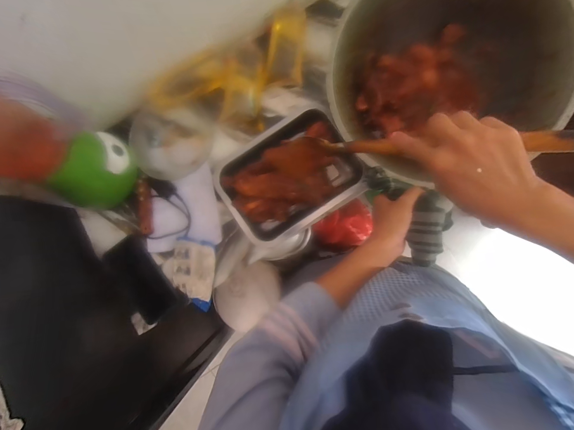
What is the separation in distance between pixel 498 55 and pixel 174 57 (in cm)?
55.5

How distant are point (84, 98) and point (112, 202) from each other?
0.178 m

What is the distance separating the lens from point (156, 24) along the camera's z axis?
0.452m

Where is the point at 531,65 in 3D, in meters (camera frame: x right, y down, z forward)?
(0.385, -0.236, 0.438)

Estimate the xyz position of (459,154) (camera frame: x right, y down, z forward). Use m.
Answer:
(0.163, -0.057, 0.262)

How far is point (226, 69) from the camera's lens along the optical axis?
1.783 feet

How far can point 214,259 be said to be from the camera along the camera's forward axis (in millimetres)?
525

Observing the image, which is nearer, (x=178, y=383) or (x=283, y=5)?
(x=283, y=5)

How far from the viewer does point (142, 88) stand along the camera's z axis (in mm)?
508

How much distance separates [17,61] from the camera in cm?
36.1

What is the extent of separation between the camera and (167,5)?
1.476 ft

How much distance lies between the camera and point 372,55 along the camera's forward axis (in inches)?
19.39

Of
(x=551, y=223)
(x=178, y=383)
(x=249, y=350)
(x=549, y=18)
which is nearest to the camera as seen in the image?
(x=551, y=223)

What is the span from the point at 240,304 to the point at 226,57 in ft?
2.579

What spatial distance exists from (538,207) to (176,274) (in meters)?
0.529

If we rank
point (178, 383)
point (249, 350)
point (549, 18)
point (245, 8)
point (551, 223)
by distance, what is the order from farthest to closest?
point (178, 383) → point (245, 8) → point (549, 18) → point (249, 350) → point (551, 223)

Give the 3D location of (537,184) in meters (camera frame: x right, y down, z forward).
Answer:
(0.230, -0.028, 0.255)

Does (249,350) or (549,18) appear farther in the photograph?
(549,18)

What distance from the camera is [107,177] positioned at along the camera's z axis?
1.553 ft

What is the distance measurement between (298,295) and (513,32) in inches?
20.80

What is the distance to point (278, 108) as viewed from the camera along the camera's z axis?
56.2 centimetres

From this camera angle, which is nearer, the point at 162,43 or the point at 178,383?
the point at 162,43

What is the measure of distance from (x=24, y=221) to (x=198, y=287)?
36.6 cm
